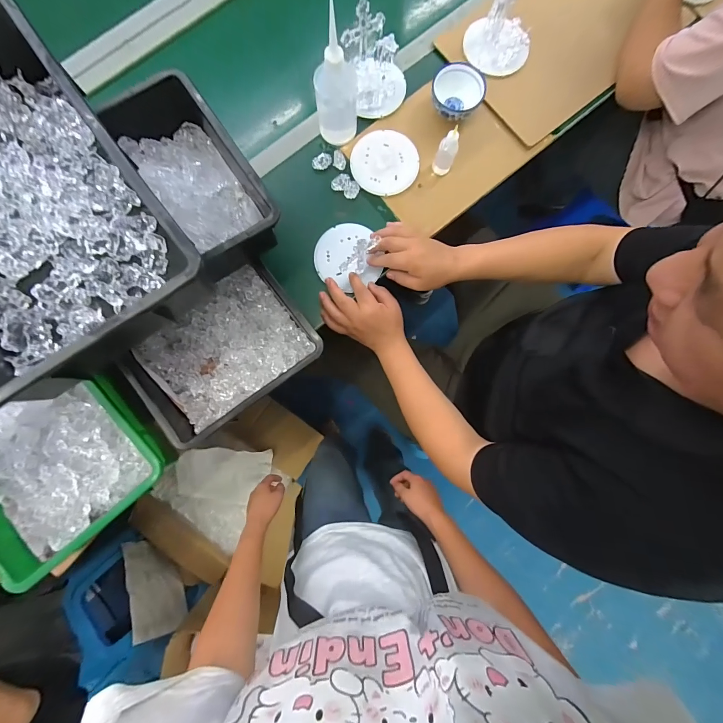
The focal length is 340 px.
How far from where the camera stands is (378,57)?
0.65m

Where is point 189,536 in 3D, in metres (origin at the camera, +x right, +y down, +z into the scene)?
(-0.566, 0.576, 1.106)

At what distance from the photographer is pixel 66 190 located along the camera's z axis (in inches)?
16.06

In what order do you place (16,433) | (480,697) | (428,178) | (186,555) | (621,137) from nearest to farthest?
(480,697), (16,433), (428,178), (621,137), (186,555)

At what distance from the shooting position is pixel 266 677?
0.28m

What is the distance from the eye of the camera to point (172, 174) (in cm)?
50.7

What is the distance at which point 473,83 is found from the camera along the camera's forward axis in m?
0.64

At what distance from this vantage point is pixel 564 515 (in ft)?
1.25

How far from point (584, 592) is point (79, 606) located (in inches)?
63.57

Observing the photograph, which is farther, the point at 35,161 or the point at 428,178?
the point at 428,178

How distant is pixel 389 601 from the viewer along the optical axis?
0.41 m

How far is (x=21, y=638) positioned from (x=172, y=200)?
3.235 feet

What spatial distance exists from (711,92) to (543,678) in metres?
0.97

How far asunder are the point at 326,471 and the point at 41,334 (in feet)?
1.79

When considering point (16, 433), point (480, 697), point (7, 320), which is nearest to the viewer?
point (480, 697)

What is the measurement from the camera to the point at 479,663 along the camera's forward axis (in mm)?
256

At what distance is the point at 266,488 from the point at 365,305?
1.236 feet

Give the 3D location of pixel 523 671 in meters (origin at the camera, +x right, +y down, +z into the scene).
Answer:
(0.126, 0.241, 0.262)

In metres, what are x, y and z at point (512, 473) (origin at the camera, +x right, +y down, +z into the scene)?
(0.198, 0.147, 0.441)

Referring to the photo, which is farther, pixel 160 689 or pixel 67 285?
pixel 67 285

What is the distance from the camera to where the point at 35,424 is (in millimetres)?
528

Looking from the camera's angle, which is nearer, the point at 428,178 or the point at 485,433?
the point at 485,433

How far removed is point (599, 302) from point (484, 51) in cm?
57.2
